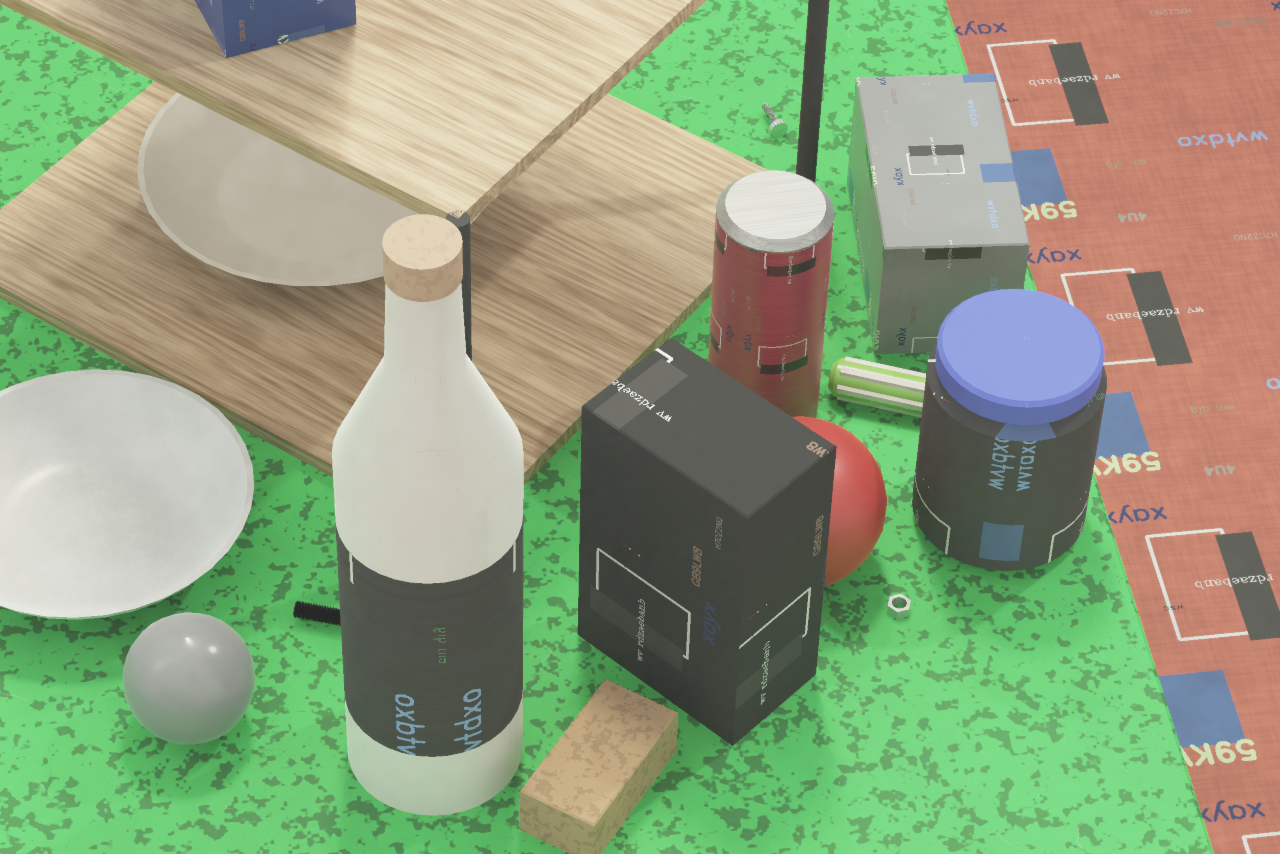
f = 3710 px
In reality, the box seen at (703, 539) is 0.11 metres wide.
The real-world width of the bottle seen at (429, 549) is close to 0.07 metres.
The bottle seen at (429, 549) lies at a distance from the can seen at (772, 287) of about 0.27 metres.
